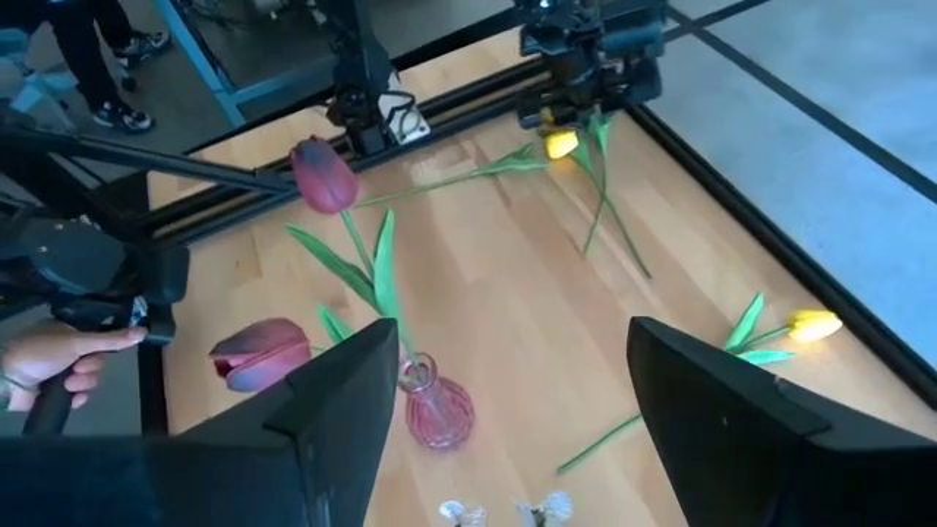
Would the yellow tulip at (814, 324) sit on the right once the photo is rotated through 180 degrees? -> no
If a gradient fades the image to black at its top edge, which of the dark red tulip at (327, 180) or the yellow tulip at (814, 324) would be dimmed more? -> the dark red tulip
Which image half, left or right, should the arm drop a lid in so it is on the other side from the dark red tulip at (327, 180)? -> right
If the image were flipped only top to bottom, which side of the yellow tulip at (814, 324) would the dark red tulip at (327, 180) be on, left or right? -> left
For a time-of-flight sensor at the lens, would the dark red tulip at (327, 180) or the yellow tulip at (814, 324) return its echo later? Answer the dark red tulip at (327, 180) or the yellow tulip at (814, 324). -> the yellow tulip
